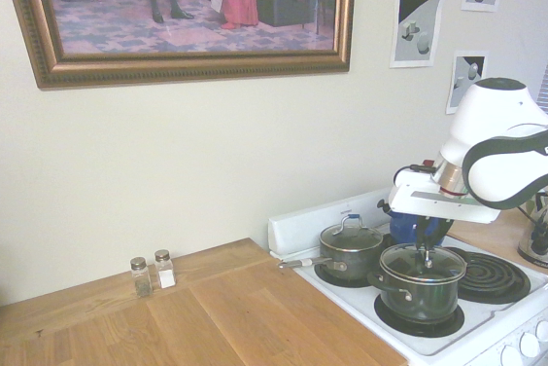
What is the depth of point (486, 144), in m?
0.511
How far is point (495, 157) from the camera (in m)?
0.498
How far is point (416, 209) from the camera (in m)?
0.718
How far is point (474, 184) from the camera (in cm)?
52.6
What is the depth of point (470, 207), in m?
0.702
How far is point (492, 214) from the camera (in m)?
0.706
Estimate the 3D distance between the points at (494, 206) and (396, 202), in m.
0.199
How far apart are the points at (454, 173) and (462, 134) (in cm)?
6.6
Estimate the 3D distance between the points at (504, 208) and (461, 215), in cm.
19.2
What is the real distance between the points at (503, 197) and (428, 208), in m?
0.208
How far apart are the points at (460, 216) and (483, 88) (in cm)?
24.1
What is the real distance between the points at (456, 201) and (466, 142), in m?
0.131
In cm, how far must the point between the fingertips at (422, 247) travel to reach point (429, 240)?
3.3
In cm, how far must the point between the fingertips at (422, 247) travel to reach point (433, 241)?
3.4
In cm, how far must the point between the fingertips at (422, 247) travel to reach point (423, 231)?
5.7
